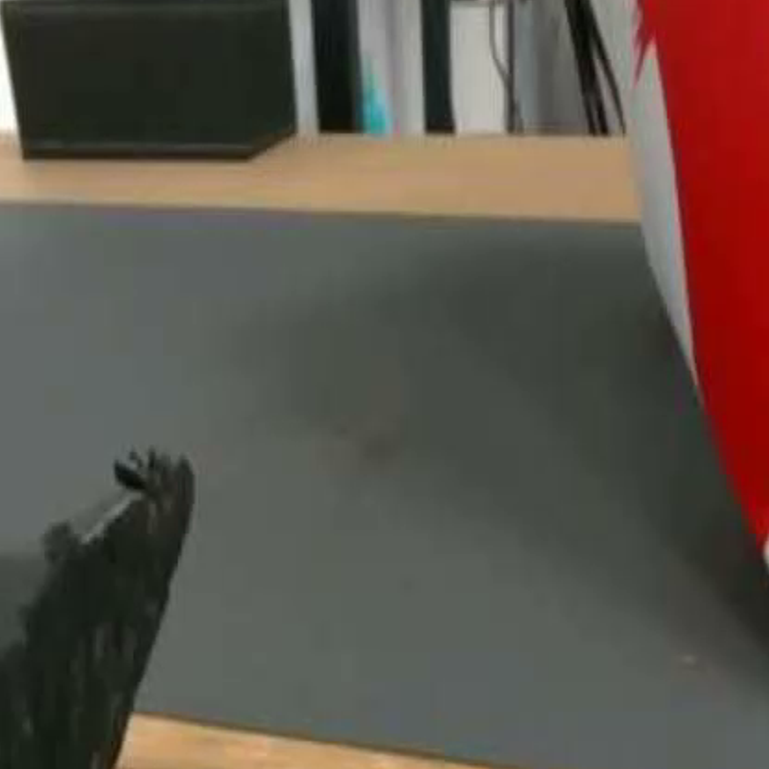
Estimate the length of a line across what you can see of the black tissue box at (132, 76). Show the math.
Physical size ≈ 22.6 cm
Edges: (10, 80), (291, 72)
Size in the image = √((291 - 10)² + (80 - 72)²) = 281 px
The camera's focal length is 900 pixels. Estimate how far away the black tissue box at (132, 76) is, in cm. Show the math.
Distance = focal length × physical size / size in the image = 900 × 22.6 / 281 = 72.4 cm
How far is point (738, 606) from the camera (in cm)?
25.4
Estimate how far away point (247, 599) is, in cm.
26.1
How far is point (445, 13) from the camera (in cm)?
145.5
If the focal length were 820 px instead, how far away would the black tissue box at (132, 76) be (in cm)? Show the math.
Distance = focal length × physical size / size in the image = 820 × 22.6 / 281 = 66.0 cm
